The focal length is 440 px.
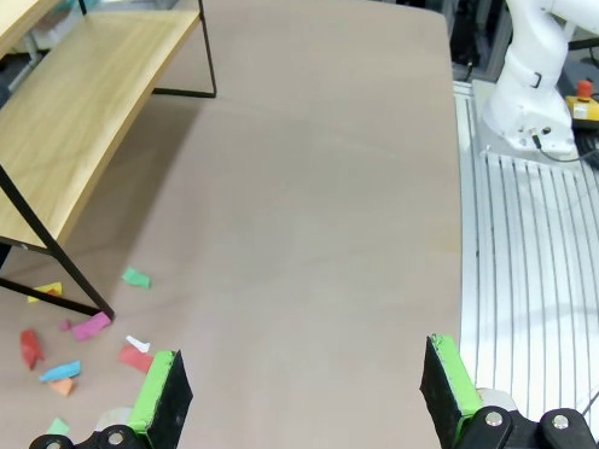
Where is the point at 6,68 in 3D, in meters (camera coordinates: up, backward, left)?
(0.944, -2.090, 1.740)

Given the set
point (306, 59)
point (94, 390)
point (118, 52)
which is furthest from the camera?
point (306, 59)

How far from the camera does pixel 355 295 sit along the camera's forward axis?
1.645ft

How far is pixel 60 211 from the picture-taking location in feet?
1.197

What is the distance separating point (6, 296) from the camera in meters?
0.487

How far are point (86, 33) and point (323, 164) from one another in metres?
0.401

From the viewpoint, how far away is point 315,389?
0.439 m

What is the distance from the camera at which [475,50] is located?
2.076 m

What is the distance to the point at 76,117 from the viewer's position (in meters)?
0.437

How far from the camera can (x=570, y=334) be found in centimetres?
60.9

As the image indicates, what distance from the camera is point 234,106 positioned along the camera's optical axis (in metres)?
0.682

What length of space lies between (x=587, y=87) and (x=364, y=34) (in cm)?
53.5

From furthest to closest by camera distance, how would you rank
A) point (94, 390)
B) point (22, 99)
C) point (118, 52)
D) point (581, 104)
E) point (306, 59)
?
point (581, 104) → point (306, 59) → point (118, 52) → point (22, 99) → point (94, 390)

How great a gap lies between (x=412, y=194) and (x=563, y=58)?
0.448 m

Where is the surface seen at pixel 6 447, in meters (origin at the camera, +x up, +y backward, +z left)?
(-0.259, -0.376, 0.332)

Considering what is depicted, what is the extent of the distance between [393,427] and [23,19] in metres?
0.495

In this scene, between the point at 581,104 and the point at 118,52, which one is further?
the point at 581,104

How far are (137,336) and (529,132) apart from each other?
0.799 meters

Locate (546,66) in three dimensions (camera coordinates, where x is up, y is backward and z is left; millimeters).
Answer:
(288, -685, -460)

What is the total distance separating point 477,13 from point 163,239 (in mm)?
2409

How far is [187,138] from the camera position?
0.642m

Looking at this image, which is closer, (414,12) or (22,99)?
(22,99)

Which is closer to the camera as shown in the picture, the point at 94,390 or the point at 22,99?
the point at 94,390
